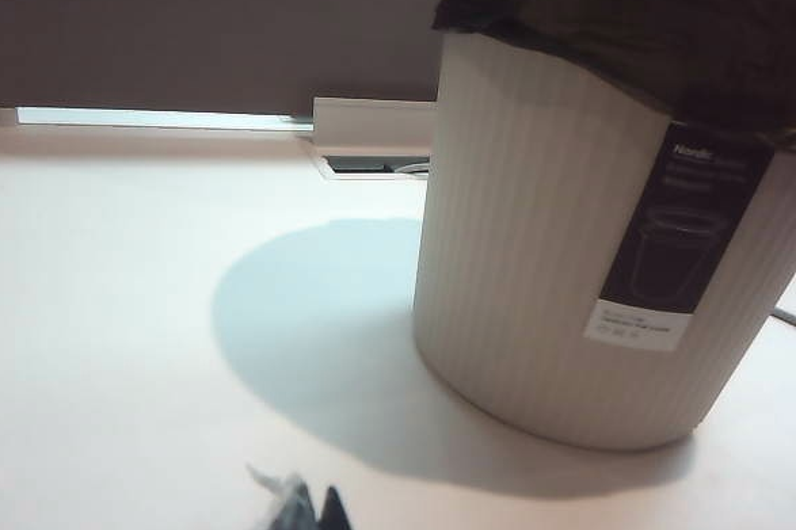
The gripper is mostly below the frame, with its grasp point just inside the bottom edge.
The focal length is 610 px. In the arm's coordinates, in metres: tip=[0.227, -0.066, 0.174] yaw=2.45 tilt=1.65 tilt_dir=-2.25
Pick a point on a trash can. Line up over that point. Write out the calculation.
Trash can: pixel (579, 262)
Where the gripper would land: below the image
Error right in the image ≈ 0.100 m
Error up in the image ≈ 0.177 m
Image right, in the arm's axes = (cos(yaw), sin(yaw)) = (cos(2.45), sin(2.45)) = (-0.770, 0.638)
Image up, in the arm's axes = (-sin(yaw), cos(yaw)) = (-0.638, -0.770)
Move = error right * image right + error up * image up = 0.100 * (-0.770, 0.638) + 0.177 * (-0.638, -0.770) = (-0.190, -0.072) m
Target = tip + move = (0.227, -0.066) + (-0.190, -0.072) = (0.037, -0.138) m
Length of the move = sqrt((-0.190)^2 + (-0.072)^2) = 0.203 m
Lined up before moving (within 0.02 m)? 0.203 >= 0.02, so no
